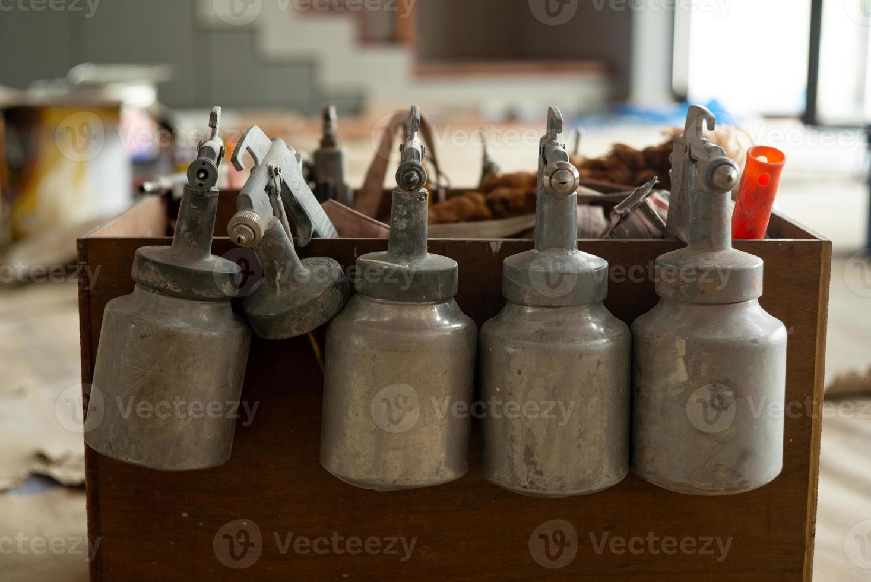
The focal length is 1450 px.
distance from camera to the orange plastic tube near <757, 192>?
[A] 227.1 centimeters
[B] 112.8 centimeters
=> B
For this image, determine the depth of the aluminum spray gun canister near <556, 356>.
[A] 70.1 centimeters
[B] 33.5 centimeters
[C] 48.5 centimeters
[D] 101.3 centimeters
=> D
What distance is the scratched metal canister near <707, 344> from the camera at?
[A] 219.3 centimeters
[B] 100.9 centimeters
[C] 46.4 centimeters
=> B
